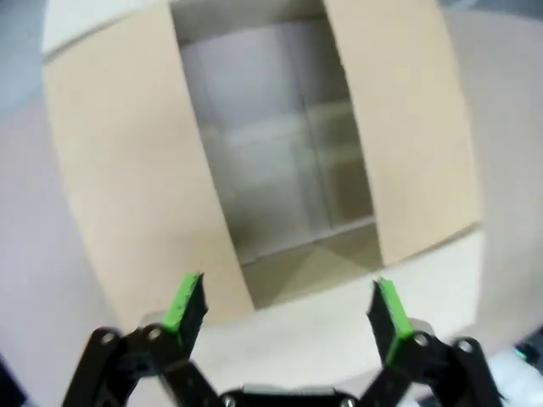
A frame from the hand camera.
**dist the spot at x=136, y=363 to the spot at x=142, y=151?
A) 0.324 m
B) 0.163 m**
B

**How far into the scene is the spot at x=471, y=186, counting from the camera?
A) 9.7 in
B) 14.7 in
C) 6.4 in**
A

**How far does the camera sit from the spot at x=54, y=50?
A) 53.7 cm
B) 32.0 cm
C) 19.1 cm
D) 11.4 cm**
C

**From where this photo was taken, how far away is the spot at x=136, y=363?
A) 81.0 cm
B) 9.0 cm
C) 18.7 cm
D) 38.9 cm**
B

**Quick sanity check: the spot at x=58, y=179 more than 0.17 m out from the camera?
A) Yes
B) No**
A

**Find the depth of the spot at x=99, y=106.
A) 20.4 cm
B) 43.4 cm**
A

